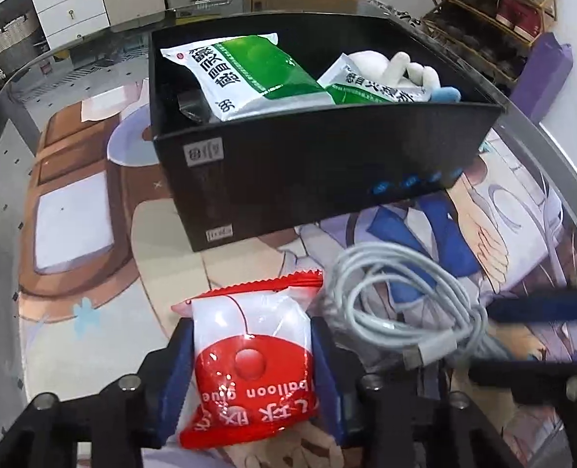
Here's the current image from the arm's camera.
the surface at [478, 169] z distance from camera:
8.0 in
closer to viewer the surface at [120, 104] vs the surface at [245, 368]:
the surface at [245, 368]
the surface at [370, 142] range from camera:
4.7 in
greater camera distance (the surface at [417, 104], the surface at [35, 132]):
the surface at [35, 132]
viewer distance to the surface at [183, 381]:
3.3 in
